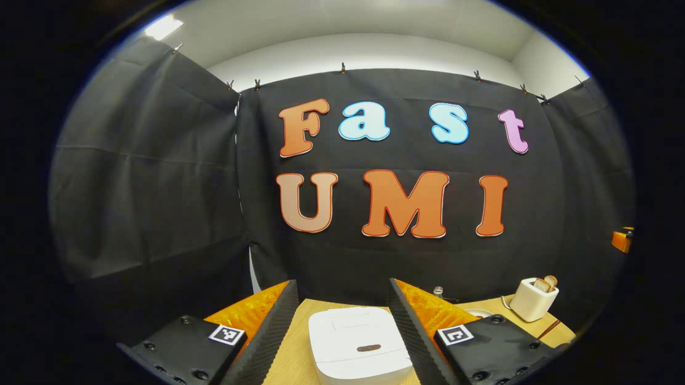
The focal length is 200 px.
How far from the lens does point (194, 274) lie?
0.568m

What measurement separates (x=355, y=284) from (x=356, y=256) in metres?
0.164

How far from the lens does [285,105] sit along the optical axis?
3.131 ft

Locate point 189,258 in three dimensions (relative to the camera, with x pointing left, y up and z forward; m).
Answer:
(0.616, -0.290, 0.568)

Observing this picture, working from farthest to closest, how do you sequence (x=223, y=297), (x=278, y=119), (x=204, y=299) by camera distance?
(x=278, y=119), (x=223, y=297), (x=204, y=299)

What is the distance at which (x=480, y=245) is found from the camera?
686 mm

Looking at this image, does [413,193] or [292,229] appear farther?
[292,229]

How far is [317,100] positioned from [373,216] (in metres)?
0.713

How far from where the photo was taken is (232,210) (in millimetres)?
915

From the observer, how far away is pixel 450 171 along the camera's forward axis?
74.1cm

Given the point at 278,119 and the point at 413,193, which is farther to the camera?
the point at 278,119

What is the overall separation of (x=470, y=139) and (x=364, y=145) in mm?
497

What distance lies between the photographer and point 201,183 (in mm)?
719

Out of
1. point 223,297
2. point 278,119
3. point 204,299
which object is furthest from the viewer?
point 278,119

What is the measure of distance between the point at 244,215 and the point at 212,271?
0.404 m

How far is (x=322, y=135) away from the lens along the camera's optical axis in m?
0.895

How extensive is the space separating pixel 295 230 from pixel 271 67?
118.7cm

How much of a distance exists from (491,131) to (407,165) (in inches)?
19.37

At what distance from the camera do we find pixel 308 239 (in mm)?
896

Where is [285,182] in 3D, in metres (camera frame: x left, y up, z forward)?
(0.280, 0.060, 0.942)

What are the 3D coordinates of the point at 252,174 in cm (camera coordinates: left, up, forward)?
(49.0, 11.5, 99.1)

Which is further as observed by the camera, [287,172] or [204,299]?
[287,172]

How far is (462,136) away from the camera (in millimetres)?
732
